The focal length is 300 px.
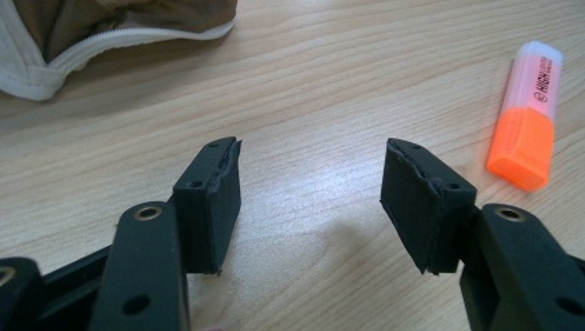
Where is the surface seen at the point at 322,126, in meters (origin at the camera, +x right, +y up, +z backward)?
(0.014, 0.019, -0.142)

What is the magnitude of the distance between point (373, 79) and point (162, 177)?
0.395 ft

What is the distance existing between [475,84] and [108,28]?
0.633 ft

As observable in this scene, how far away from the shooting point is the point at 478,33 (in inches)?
8.46

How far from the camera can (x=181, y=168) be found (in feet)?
0.386

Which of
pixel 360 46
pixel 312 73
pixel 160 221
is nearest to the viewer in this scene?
pixel 160 221

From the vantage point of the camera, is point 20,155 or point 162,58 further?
point 162,58

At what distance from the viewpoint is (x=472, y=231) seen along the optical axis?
2.91 inches

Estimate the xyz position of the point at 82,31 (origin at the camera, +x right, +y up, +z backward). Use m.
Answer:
(-0.075, 0.048, -0.105)

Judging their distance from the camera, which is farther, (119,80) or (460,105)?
(460,105)

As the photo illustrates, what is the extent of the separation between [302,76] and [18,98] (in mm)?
124

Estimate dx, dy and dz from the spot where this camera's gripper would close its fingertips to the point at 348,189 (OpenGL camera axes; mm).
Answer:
(14, -8, -15)

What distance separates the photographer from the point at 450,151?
14.9 cm

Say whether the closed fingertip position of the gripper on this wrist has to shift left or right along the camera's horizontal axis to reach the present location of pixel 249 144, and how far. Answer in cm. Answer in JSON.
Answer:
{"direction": "left", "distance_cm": 2.9}

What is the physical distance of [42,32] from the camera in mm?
99

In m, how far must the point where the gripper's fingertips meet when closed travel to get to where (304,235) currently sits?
0.025

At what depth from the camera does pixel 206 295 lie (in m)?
0.096

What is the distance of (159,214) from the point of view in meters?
0.071

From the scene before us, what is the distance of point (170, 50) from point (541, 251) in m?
0.163

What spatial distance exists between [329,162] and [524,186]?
0.093 meters

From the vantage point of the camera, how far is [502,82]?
189 mm

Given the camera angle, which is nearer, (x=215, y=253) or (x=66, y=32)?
(x=215, y=253)

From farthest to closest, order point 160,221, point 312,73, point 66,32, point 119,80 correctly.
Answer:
point 312,73
point 119,80
point 66,32
point 160,221

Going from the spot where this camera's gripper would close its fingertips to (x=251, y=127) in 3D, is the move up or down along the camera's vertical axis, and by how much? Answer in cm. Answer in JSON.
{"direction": "up", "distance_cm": 1.9}

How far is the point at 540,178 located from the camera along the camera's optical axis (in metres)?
0.133

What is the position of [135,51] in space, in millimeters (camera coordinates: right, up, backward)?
(-77, 56, -146)
